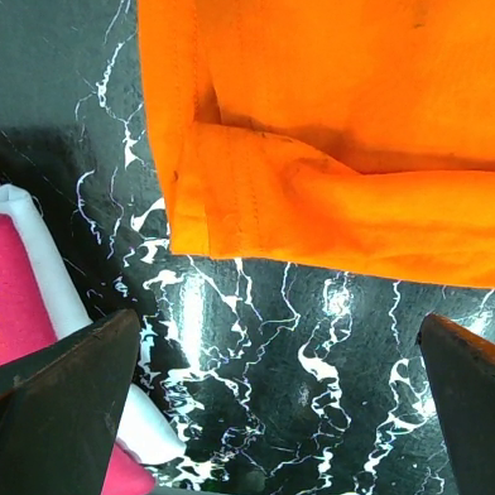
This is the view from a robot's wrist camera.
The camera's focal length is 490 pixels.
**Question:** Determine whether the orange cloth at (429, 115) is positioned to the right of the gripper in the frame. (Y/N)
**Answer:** Y.

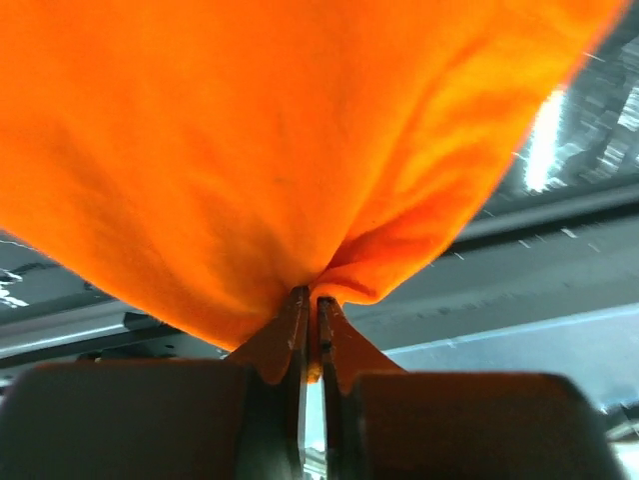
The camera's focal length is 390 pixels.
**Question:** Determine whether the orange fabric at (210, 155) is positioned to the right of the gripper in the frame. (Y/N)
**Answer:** N.

